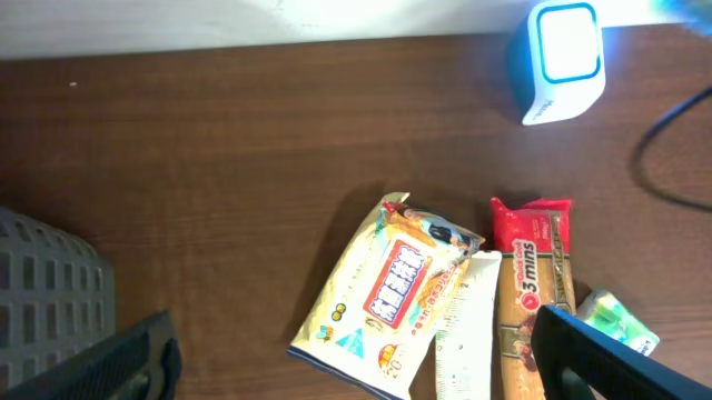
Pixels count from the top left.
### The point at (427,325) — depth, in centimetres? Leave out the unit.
36.2

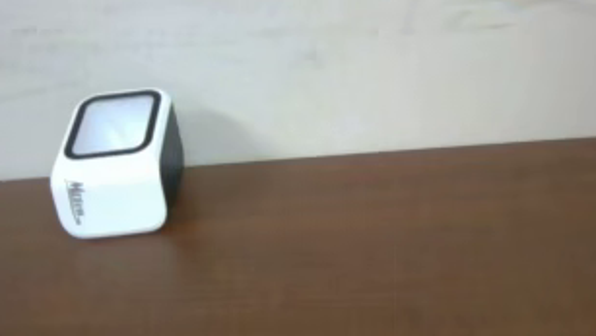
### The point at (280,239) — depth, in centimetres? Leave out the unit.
50.2

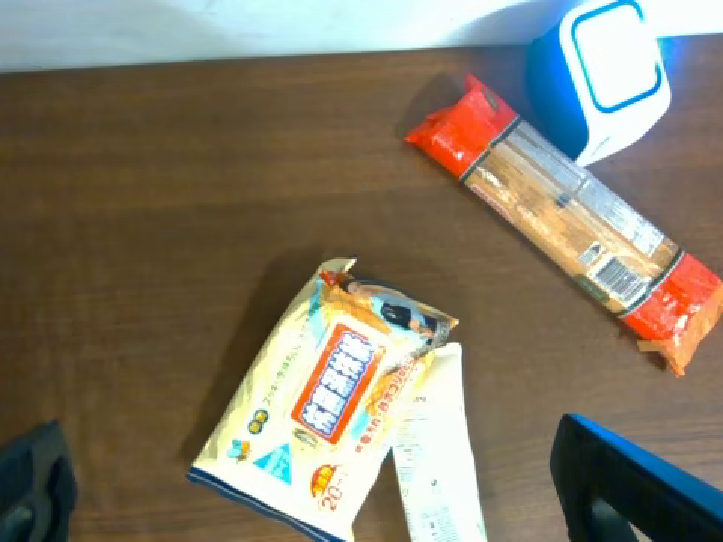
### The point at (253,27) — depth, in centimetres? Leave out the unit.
44.2

